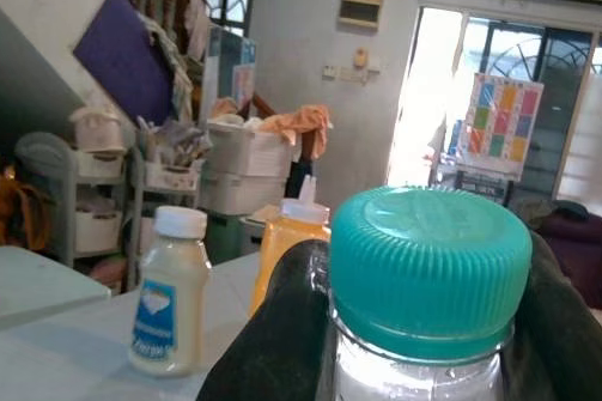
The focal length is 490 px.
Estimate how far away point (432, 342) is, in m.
0.066
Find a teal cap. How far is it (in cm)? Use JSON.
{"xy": [430, 265], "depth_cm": 6.2}
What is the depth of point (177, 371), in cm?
39.4
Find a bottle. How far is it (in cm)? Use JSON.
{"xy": [166, 346], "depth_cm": 38.4}
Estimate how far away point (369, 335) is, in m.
0.069
